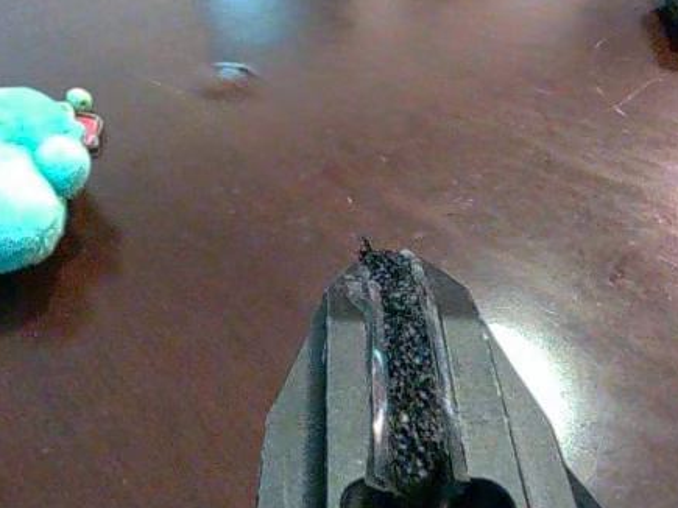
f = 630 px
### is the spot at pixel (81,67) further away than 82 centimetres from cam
No.

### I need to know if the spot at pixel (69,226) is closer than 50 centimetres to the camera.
Yes.

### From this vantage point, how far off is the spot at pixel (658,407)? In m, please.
0.174 metres.

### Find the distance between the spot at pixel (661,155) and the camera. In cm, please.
25.1 centimetres.

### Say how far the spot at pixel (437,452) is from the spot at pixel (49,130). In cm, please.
21.3 centimetres.

